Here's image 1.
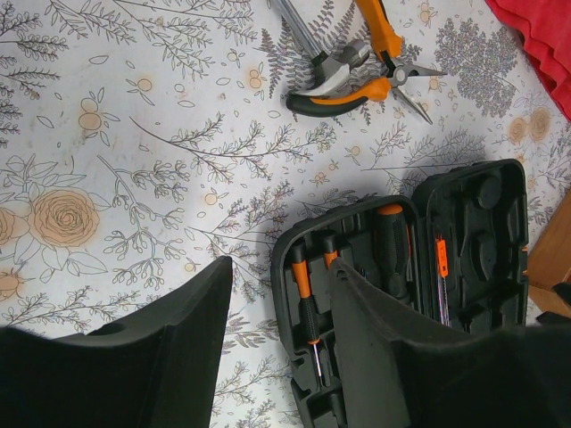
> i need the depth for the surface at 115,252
~24.1 cm
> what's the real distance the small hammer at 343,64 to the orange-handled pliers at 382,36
~4.6 cm
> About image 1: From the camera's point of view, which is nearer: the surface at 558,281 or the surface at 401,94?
the surface at 401,94
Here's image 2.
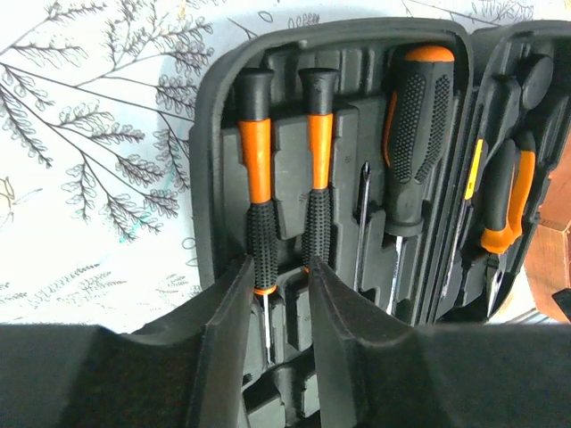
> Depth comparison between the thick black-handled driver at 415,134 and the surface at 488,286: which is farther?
the surface at 488,286
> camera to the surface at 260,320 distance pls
~16.6 cm
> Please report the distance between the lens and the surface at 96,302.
~13.9 cm
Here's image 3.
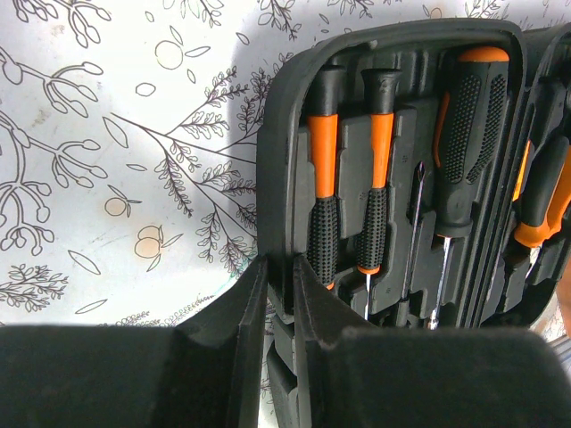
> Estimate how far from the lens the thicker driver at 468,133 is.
~16.3 cm
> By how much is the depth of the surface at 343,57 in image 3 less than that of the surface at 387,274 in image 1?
19.3 cm
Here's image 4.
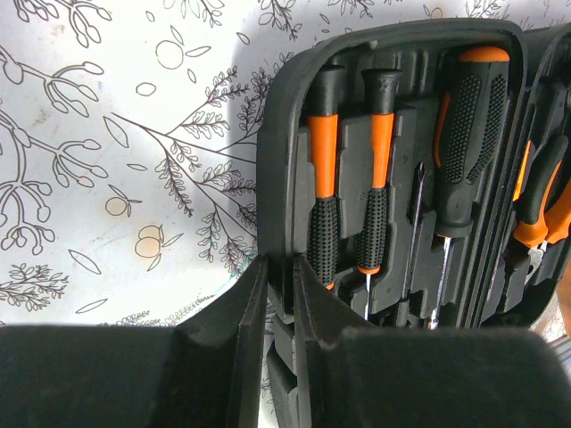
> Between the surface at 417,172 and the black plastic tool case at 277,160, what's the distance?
~8.1 cm
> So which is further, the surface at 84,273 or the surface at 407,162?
the surface at 407,162
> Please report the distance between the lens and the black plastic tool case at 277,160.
~12.3 cm
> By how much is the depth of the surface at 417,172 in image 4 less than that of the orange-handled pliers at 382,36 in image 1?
11.1 cm
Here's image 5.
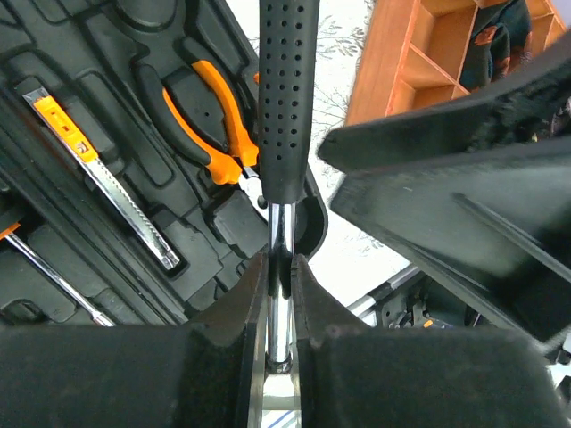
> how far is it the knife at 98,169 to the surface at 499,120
~20.1 cm
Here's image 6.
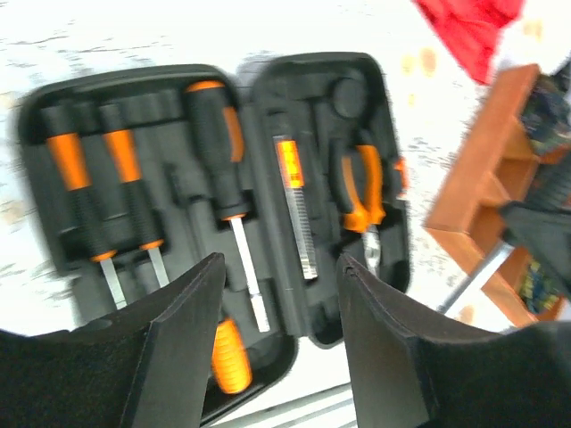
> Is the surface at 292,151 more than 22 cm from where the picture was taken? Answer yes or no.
yes
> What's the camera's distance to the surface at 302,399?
~34.7 cm
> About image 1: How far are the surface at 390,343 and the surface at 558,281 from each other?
~46.1 cm
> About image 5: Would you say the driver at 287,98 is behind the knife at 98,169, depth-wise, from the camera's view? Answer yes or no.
no
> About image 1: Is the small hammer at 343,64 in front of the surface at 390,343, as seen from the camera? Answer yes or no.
no
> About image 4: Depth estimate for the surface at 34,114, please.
~9.9 cm
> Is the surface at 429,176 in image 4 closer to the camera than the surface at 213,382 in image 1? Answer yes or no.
no
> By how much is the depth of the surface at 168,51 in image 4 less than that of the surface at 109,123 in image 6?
9.7 cm
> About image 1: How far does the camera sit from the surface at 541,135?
~41.3 cm
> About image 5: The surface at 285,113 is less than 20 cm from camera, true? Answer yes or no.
yes
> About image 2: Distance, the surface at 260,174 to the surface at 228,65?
~4.0 cm
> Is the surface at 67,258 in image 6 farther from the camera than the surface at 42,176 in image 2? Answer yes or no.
yes
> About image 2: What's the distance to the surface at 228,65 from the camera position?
~11.3 cm
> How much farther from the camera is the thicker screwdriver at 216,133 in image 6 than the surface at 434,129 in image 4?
6.9 cm
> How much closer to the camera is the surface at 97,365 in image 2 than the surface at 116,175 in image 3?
8.5 cm
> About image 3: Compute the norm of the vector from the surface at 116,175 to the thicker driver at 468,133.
~15.3 cm
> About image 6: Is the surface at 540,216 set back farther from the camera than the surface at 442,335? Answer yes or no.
yes
